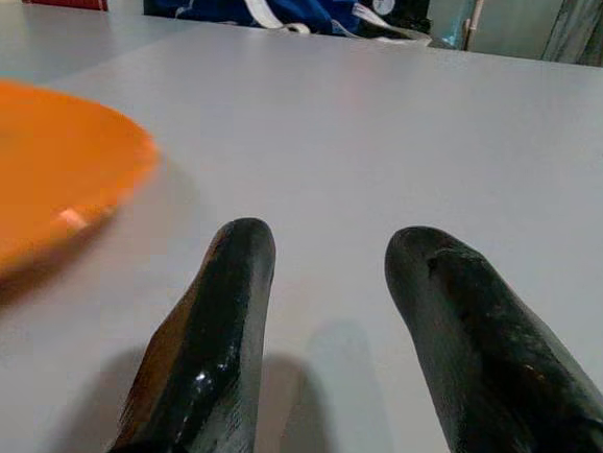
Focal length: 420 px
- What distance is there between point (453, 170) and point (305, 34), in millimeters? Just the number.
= 491
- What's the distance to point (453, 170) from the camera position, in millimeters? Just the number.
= 253
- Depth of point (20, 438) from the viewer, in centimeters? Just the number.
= 10.0
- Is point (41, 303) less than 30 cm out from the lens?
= Yep
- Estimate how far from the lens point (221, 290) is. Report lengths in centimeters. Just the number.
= 7.5
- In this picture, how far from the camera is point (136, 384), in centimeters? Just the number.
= 6.7
